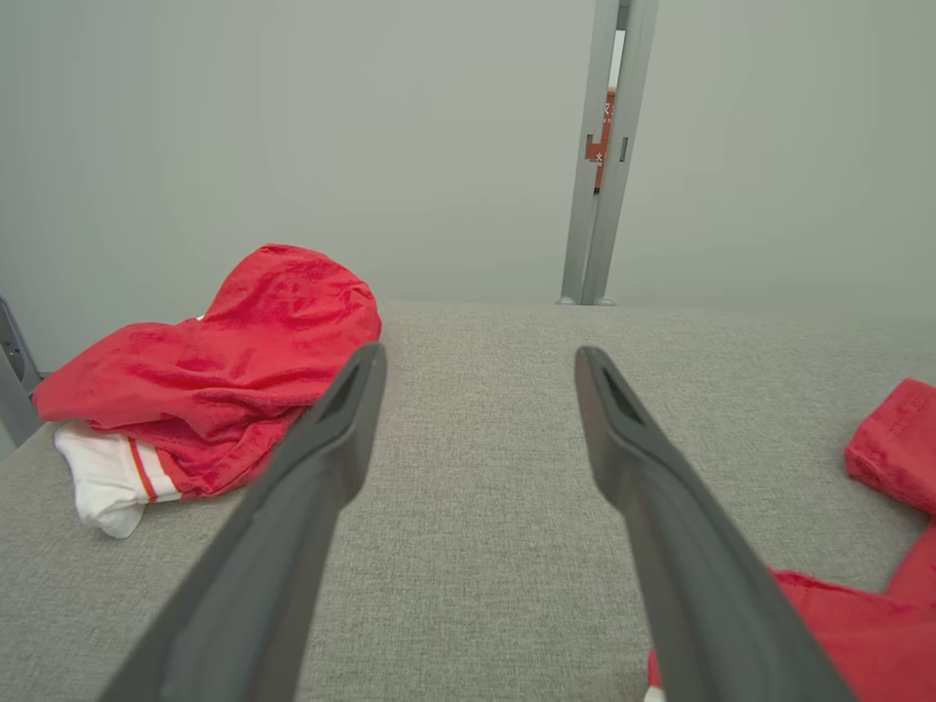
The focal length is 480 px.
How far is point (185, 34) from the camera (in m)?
0.625
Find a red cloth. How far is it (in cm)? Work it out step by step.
Position in the image: (176, 381)
Opposite edges: (130, 436), (372, 297)
Size in pixels = sqrt((372 - 130)**2 + (436 - 297)**2) = 279 px
True size ~ 17.5 cm
Depth = focal length * true size / size in pixels = 480 * 17.5 / 279 = 30.1 cm
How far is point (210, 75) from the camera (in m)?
0.648
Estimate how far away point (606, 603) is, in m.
0.210
